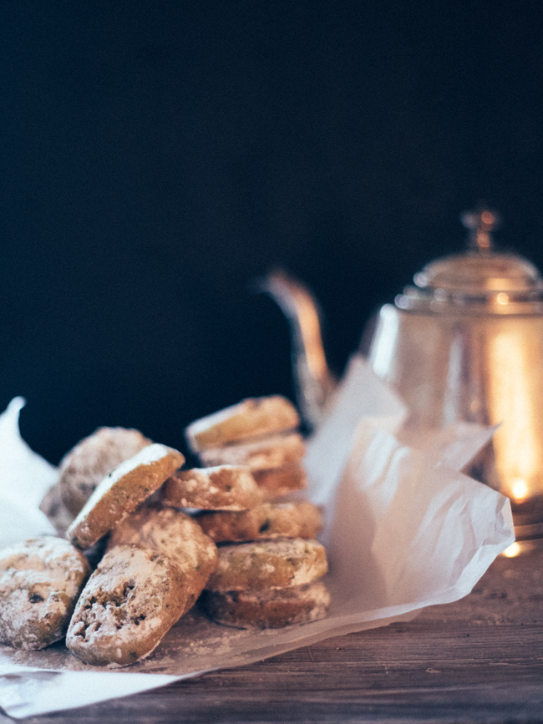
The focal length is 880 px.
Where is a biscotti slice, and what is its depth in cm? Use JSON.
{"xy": [267, 605], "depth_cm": 34.1}
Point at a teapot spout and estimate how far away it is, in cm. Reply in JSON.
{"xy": [302, 344], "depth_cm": 51.9}
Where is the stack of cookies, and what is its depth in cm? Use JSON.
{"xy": [256, 516], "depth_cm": 35.9}
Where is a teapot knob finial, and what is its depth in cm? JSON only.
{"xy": [480, 227], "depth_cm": 44.3}
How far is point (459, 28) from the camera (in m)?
0.577
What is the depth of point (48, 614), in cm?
32.5
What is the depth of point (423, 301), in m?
0.440
